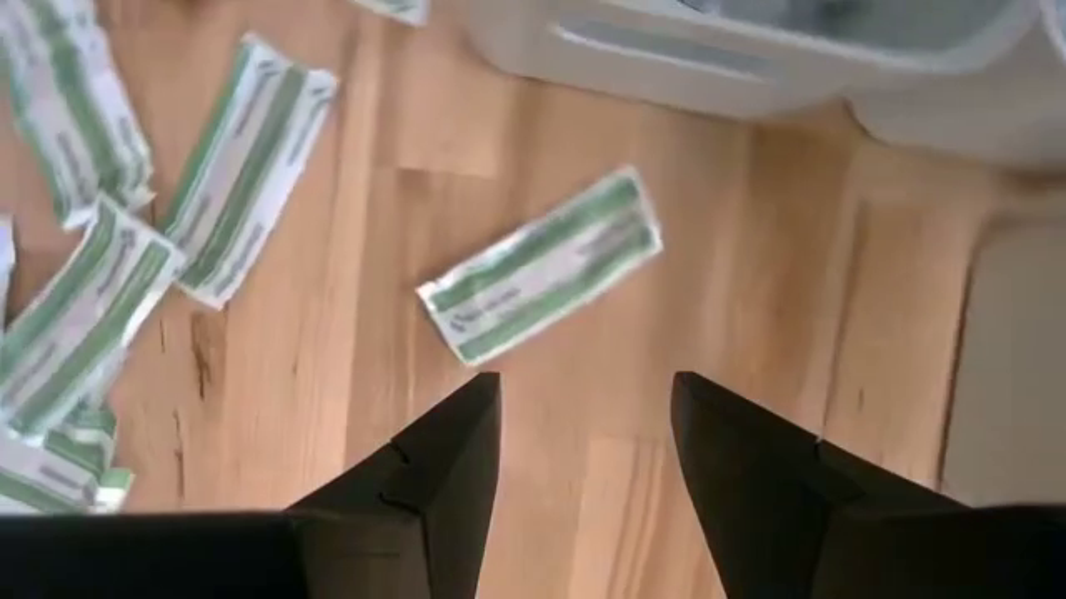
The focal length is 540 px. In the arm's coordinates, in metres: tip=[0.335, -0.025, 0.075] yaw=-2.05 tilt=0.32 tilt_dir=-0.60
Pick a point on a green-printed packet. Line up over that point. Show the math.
Green-printed packet: pixel (557, 263)
Spot straight below the gripper: (563, 342)
Gap right in the picture ≈ -0.003 m
Gap up in the picture ≈ 0.029 m
Picture right, in the arm's axes = (cos(yaw), sin(yaw)) = (cos(-2.05), sin(-2.05)) = (-0.461, -0.887)
Picture up, in the arm's axes = (-sin(yaw), cos(yaw)) = (0.887, -0.461)
Move = gap right × picture right + gap up × picture up = -0.003 × (-0.461, -0.887) + 0.029 × (0.887, -0.461) = (0.027, -0.011) m
Goal = tip + move = (0.335, -0.025) + (0.027, -0.011) = (0.362, -0.036) m
Length of the move = √(0.027² + (-0.011)²) = 0.029 m
Already lined up (within 0.02 m)? 0.029 ≥ 0.02, so no
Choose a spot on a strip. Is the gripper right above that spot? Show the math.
Strip: pixel (75, 326)
Spot straight below the gripper: (563, 342)
Gap right in the picture ≈ -0.167 m
Gap up in the picture ≈ 0.007 m
Picture right, in the arm's axes = (cos(yaw), sin(yaw)) = (cos(-2.05), sin(-2.05)) = (-0.461, -0.887)
Picture up, in the arm's axes = (-sin(yaw), cos(yaw)) = (0.887, -0.461)
Move = gap right × picture right + gap up × picture up = -0.167 × (-0.461, -0.887) + 0.007 × (0.887, -0.461) = (0.083, 0.145) m
Goal = tip + move = (0.335, -0.025) + (0.083, 0.145) = (0.418, 0.120) m
Length of the move = √(0.083² + 0.145²) = 0.167 m
Lined up (within 0.02 m)? 0.167 ≥ 0.02, so no
